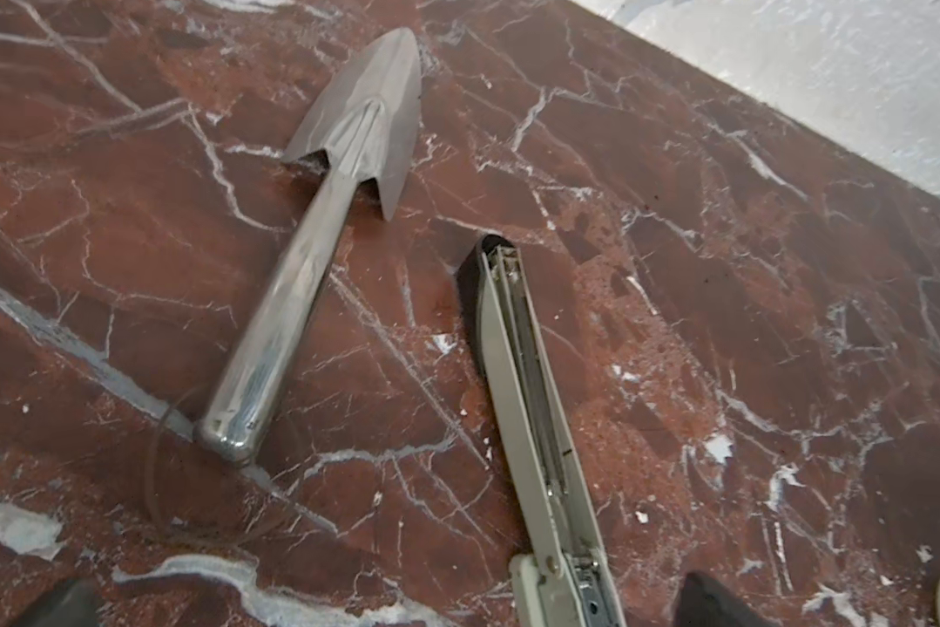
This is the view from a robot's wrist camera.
<question>Should I advise someone starting from the metal trowel at (321,260) to search to the left in the image for the long grey stapler at (538,460)?</question>
<answer>no</answer>
<question>Swiping the long grey stapler at (538,460) toward the gripper: left or right, from the camera's view?</question>
<answer>left</answer>
